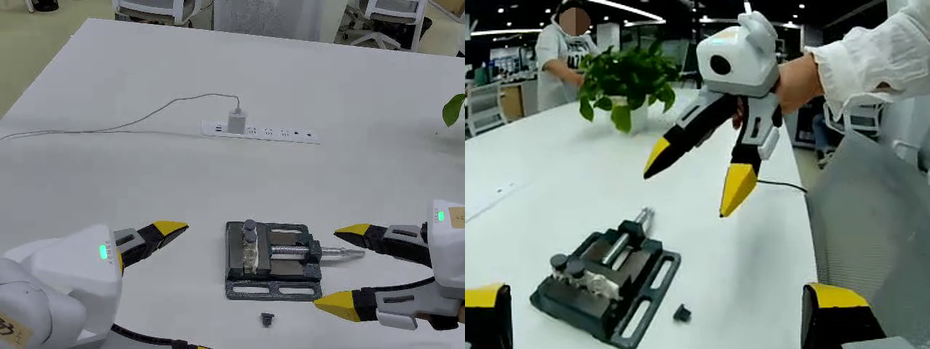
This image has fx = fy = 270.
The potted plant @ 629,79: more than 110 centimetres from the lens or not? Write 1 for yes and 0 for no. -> 0
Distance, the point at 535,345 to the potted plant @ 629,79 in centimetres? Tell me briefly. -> That's roughly 72.0 centimetres.
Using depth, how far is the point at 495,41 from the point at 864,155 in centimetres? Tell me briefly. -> ~671.3 centimetres
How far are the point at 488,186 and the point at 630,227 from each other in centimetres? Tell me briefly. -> It comes to 41.2 centimetres.
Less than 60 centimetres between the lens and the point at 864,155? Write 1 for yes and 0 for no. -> 1
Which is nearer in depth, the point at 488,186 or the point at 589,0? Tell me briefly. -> That's the point at 488,186.
